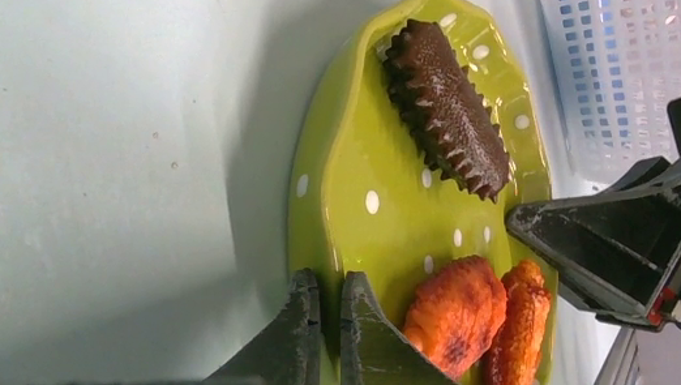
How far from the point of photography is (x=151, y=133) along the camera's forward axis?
0.13m

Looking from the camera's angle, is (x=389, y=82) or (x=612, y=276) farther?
(x=612, y=276)

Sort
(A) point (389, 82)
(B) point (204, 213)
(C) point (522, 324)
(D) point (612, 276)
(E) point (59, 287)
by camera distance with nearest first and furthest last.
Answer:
1. (E) point (59, 287)
2. (B) point (204, 213)
3. (A) point (389, 82)
4. (C) point (522, 324)
5. (D) point (612, 276)

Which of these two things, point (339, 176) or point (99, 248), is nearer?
point (99, 248)

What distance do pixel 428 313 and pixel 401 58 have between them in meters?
0.08

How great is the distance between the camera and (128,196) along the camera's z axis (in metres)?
0.12

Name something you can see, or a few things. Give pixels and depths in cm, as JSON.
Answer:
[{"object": "plate", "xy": [359, 182], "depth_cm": 17.7}]

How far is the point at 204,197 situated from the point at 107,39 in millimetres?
41

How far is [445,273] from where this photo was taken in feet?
0.64

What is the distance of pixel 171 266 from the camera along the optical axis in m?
0.13

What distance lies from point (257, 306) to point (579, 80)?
15.03 inches

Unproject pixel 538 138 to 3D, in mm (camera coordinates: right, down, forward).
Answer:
(98, -26, 278)

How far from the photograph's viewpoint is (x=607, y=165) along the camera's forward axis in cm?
46.9

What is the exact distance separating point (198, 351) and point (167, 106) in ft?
0.19

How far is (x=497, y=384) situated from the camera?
0.23 m

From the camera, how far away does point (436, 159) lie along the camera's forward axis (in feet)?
0.68

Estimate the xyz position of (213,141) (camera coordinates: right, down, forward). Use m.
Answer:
(-0.032, -0.013, 0.142)

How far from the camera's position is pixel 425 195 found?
214 millimetres
